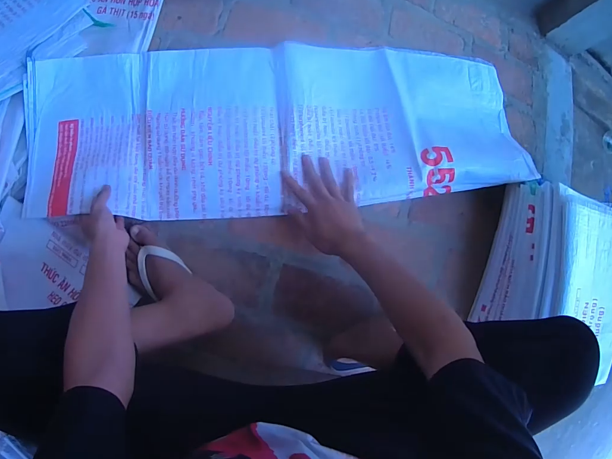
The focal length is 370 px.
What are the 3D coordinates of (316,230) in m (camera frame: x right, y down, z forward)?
(0.018, 0.002, 0.600)

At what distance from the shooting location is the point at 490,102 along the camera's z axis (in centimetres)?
75.6

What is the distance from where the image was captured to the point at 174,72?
2.052ft

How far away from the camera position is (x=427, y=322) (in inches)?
15.35

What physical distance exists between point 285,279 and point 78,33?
67.2 centimetres

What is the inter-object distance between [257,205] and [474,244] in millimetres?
479

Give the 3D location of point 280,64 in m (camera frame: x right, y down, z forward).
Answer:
(-0.037, -0.317, 0.654)

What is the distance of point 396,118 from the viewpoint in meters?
0.683

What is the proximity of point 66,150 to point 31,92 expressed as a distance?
5.74 inches

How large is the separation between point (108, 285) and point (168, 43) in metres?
0.513

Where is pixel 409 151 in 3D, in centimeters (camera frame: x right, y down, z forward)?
(20.2, -14.4, 67.0)

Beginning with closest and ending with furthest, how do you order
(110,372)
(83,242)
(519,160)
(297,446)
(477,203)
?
(110,372) < (297,446) < (83,242) < (519,160) < (477,203)

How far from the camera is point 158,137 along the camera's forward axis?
622 millimetres

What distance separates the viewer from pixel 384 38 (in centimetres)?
71.9

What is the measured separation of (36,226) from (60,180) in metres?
0.106

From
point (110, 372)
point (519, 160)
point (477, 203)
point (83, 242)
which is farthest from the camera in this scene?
point (477, 203)

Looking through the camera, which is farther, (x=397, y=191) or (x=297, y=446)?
(x=397, y=191)

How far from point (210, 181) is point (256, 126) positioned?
0.426 ft

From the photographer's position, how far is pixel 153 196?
63.0 centimetres

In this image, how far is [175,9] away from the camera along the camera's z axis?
0.641 m

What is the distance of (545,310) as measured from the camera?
52.5 cm

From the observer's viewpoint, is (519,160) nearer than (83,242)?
No
